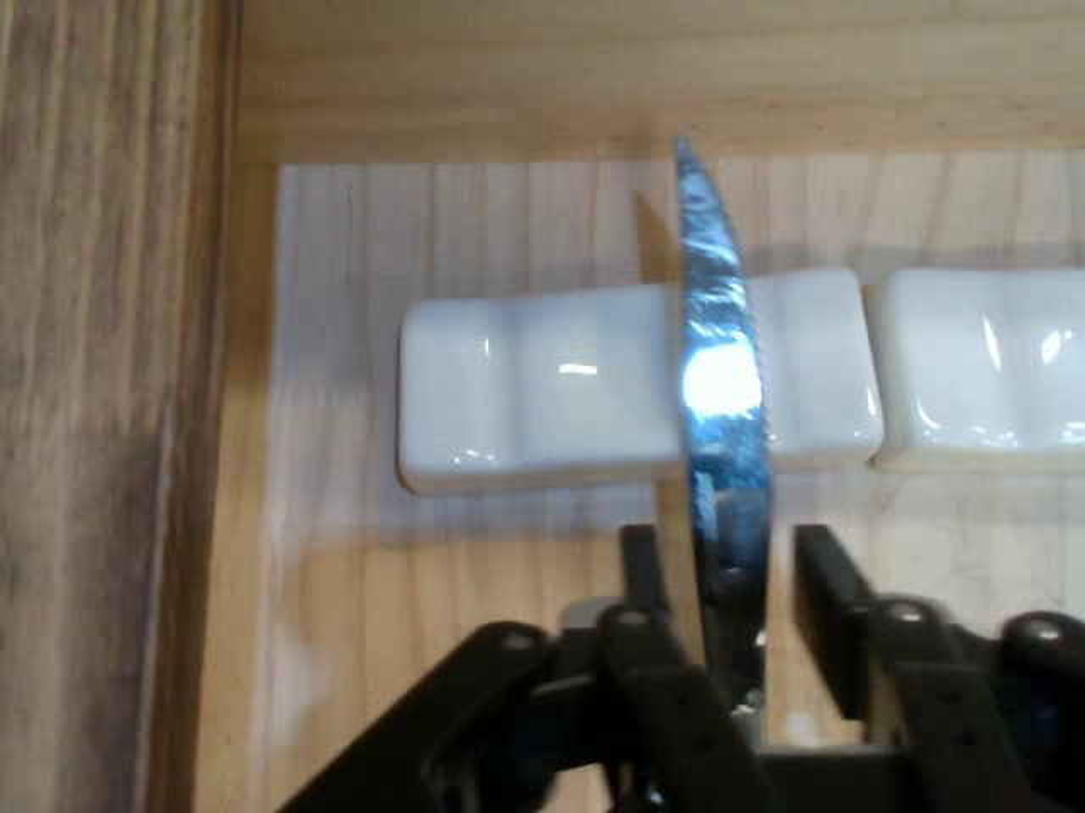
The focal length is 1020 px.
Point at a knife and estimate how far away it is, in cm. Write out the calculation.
Position in the image: (721, 381)
Opposite edges: (686, 441), (764, 435)
Apparent size = sqrt((764 - 686)^2 + (441 - 435)^2) = 78 px
Physical size ≈ 1.5 cm
Depth = focal length * physical size / apparent size = 1020 * 1.5 / 78 = 19.6 cm
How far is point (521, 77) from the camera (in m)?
0.215
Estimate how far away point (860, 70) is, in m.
0.212
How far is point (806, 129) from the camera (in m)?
0.238
